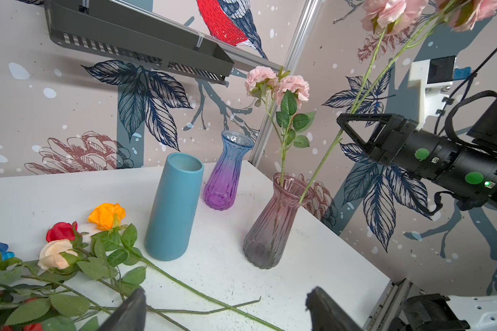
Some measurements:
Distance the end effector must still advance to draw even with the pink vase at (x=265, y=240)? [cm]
In the pointing direction, the distance still to close between the jaws and the pink vase at (x=265, y=240) is 31.6 centimeters.

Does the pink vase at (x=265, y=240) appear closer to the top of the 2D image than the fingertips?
Yes.

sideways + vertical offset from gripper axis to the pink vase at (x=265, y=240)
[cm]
The in-plane displacement from the gripper axis to the pink vase at (x=265, y=240) amounts to 9.8 centimeters to the right and 25.4 centimeters down.

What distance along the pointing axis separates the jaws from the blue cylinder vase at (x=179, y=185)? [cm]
Depth-wise, along the approach, the blue cylinder vase at (x=179, y=185) lies in front of the fingers by 27.1 centimeters.

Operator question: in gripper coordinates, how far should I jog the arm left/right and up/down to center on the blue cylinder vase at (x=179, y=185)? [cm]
The sideways and vertical offset from the gripper's axis to the blue cylinder vase at (x=179, y=185) is 8.1 centimeters to the left and 9.1 centimeters down.

